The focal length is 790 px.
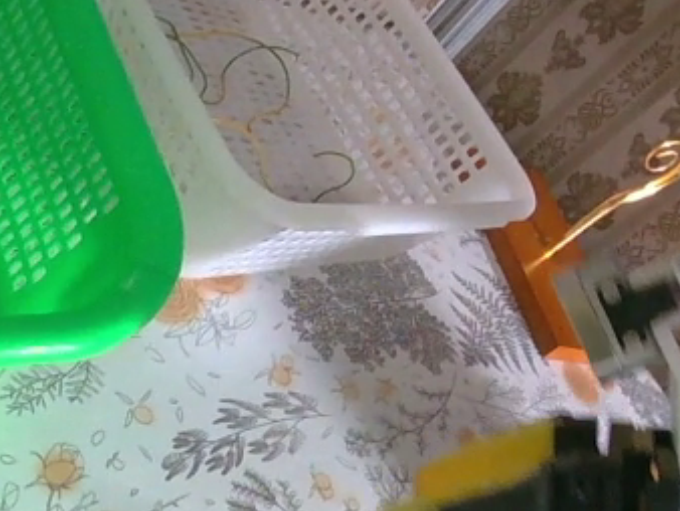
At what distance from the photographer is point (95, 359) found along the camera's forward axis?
350 millimetres

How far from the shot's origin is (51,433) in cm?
31.5

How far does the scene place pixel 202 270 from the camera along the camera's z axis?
0.395m

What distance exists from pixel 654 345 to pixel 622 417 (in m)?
0.421

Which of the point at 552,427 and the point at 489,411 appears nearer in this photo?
the point at 552,427

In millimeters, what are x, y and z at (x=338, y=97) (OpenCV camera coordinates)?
(-1, -117, 586)

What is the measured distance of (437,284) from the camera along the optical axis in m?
0.571

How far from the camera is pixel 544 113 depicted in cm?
84.6

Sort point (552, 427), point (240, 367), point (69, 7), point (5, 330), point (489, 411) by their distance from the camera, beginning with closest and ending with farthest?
point (5, 330)
point (552, 427)
point (69, 7)
point (240, 367)
point (489, 411)

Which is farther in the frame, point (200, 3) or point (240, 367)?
point (200, 3)

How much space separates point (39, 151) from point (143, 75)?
0.181ft

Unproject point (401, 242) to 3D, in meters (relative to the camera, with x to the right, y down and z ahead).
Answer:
(0.039, -0.008, 0.496)

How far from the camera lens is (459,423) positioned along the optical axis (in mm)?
490

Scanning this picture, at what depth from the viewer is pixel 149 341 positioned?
37.5cm

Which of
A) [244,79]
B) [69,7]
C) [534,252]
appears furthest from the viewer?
[534,252]

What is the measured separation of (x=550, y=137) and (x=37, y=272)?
643 millimetres

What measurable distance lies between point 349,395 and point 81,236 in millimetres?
194

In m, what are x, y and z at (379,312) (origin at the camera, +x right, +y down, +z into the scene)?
(0.025, 0.037, 0.507)

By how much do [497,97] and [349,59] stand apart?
0.346 meters

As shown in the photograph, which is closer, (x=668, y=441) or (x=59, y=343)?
(x=59, y=343)

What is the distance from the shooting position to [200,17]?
57.1cm

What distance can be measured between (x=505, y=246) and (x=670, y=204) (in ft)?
0.714

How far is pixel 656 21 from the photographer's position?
764 mm
